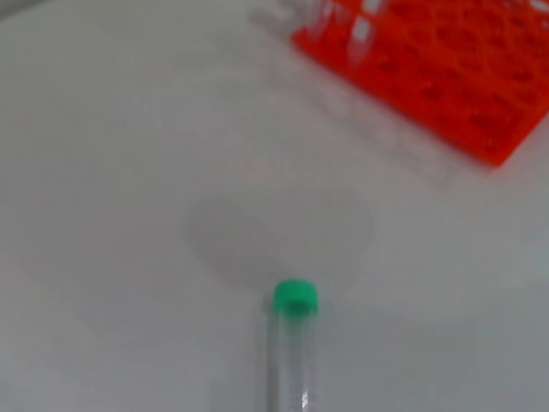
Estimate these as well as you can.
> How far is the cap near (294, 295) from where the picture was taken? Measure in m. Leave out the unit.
0.30
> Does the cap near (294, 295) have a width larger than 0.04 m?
nope
